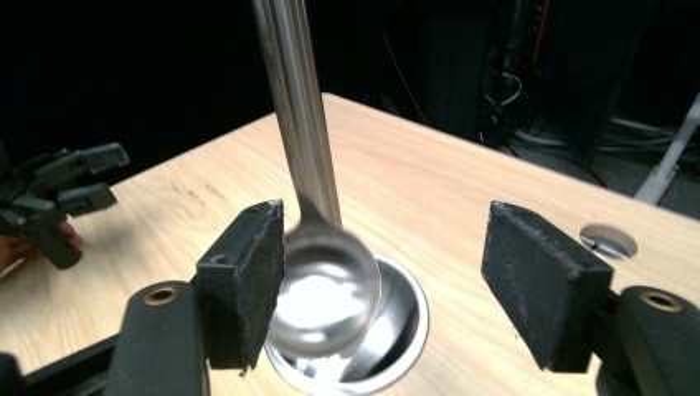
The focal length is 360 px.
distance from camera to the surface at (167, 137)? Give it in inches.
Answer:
Roughly 42.3 inches from the viewpoint.
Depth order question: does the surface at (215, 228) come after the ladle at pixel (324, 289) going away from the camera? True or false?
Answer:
true
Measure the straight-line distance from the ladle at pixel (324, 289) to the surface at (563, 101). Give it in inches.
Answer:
Roughly 65.8 inches in a straight line.
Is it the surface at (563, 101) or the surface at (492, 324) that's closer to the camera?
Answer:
That would be the surface at (492, 324).
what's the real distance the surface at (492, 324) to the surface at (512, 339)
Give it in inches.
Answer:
Best guess: 0.7 inches.
